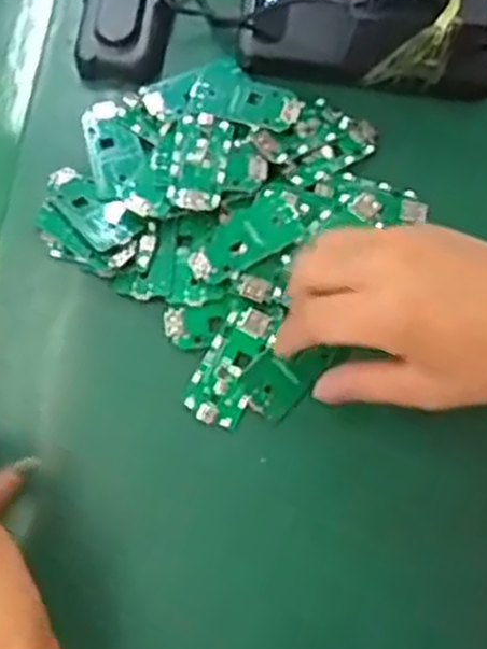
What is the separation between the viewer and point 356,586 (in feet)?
1.43

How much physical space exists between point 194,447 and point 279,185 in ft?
0.50

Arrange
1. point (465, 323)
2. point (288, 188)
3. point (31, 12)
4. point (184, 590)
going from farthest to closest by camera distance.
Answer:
point (31, 12) → point (288, 188) → point (184, 590) → point (465, 323)

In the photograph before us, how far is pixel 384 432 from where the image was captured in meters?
0.45

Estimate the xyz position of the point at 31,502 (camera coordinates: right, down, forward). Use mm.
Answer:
(-106, 88, 420)

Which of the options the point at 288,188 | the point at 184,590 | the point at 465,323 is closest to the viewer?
the point at 465,323

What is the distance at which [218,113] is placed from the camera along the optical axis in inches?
18.69

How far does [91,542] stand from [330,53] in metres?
0.30

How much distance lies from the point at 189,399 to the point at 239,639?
0.12 metres

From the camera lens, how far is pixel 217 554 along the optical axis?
43.3 cm

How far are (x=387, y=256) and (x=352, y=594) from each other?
6.87 inches

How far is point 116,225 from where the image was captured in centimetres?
45.3

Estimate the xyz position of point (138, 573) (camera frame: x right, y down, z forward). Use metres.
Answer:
(-0.052, 0.122, 0.424)

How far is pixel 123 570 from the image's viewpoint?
422mm

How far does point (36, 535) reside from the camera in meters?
0.41

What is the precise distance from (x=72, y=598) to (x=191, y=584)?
0.191 ft

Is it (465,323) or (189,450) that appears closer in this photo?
(465,323)

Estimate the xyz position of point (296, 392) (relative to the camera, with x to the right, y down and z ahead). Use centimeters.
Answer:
(2.8, 3.5, 44.9)

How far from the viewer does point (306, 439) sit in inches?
17.76

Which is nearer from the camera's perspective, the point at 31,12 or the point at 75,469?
the point at 75,469

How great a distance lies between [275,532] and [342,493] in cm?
4.0

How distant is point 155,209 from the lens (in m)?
0.45

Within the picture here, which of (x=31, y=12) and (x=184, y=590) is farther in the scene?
(x=31, y=12)
